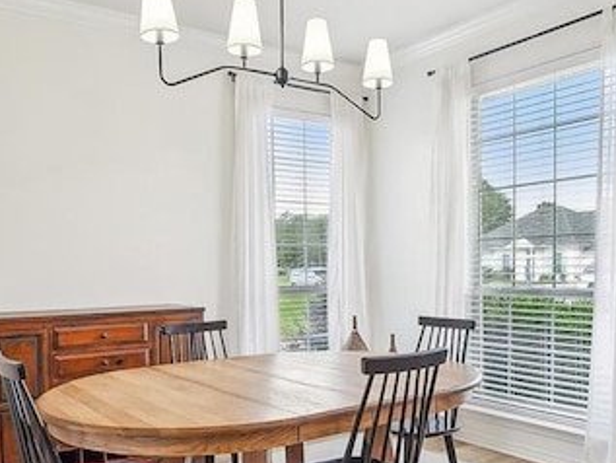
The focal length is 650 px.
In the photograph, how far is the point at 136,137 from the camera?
4.16m

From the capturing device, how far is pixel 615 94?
3509mm

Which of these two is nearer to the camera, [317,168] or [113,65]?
[113,65]

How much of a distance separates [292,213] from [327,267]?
497 millimetres

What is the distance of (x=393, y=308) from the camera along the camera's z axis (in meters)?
4.96

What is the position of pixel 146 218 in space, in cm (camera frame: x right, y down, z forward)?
(-103, -7, 417)

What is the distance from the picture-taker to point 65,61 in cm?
394

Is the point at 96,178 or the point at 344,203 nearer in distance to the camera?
the point at 96,178

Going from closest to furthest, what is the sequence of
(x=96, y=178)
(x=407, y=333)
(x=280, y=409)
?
(x=280, y=409) → (x=96, y=178) → (x=407, y=333)

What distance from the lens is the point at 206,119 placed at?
4.43 meters

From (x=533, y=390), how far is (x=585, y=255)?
0.88 meters

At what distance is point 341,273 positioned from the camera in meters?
4.87

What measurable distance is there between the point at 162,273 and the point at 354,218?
1540 millimetres

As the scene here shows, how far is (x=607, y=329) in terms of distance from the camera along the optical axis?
342 cm

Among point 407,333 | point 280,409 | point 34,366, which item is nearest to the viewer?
point 280,409

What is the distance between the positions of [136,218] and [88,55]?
3.30ft

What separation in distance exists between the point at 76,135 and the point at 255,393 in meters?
2.33

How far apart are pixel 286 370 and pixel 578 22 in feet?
8.39

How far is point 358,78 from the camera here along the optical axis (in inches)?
206

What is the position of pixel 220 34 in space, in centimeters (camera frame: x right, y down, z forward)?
(-58, -129, 446)

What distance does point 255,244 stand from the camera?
442cm

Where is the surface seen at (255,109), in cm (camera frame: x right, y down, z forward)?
(-36, -81, 451)

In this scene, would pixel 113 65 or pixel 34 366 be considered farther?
pixel 113 65
